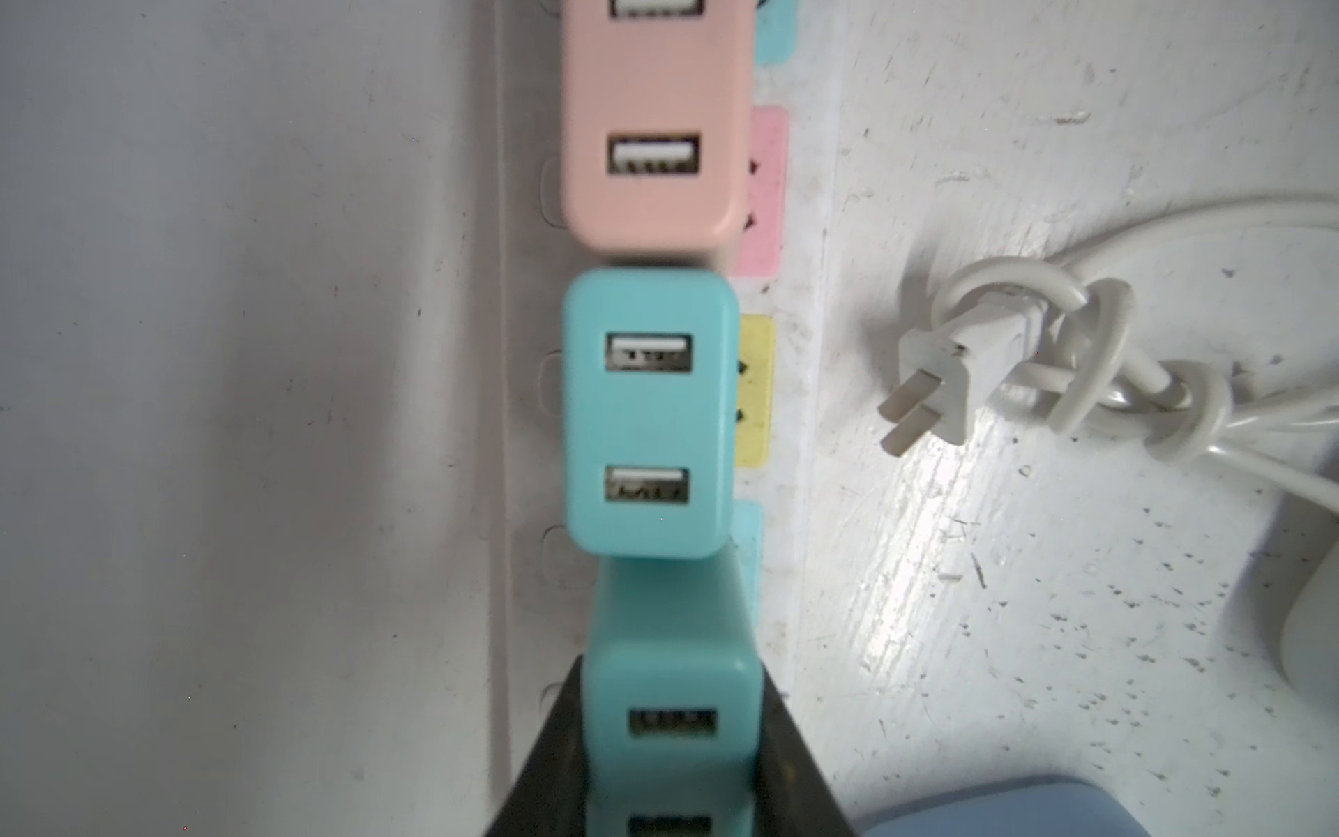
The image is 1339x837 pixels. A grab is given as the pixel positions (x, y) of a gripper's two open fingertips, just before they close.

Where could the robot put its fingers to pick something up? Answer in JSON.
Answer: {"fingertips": [[969, 501], [1001, 190]]}

